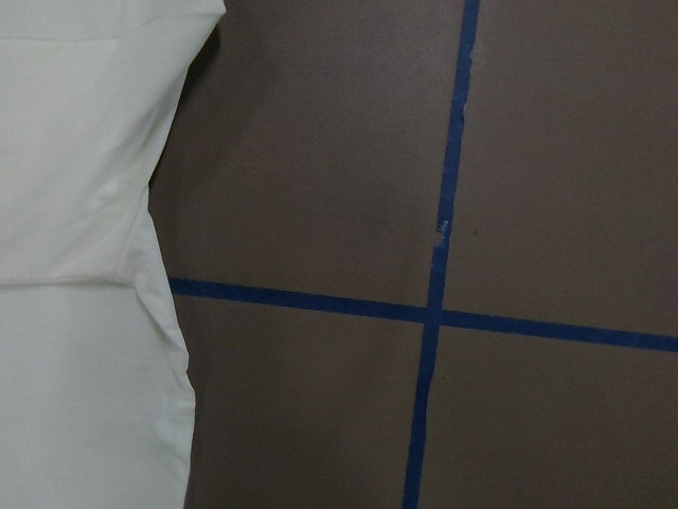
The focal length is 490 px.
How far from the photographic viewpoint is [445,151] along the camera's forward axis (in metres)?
0.319

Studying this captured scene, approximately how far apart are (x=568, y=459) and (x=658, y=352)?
0.300ft

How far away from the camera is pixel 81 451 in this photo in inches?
11.75

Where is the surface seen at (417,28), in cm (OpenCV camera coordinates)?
(5.1, -14.8, 32.2)

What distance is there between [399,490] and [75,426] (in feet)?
0.670

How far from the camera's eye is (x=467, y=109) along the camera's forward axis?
32.0 cm

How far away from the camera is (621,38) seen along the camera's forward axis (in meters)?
0.327

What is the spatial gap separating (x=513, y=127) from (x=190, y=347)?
0.824 feet

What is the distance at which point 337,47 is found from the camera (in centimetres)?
31.9

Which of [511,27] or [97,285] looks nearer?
[97,285]

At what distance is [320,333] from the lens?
31.0 centimetres

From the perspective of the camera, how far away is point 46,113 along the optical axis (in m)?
0.309

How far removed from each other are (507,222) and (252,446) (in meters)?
0.216

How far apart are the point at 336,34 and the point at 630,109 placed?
202 millimetres

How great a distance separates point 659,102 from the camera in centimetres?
32.6

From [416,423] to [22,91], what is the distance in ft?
1.071

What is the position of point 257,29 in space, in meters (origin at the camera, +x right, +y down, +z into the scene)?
(-0.053, -0.145, 0.318)

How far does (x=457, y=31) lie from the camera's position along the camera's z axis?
32.3cm

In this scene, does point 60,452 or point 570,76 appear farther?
point 570,76

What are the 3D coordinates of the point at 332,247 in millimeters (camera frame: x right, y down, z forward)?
(-5, -3, 313)
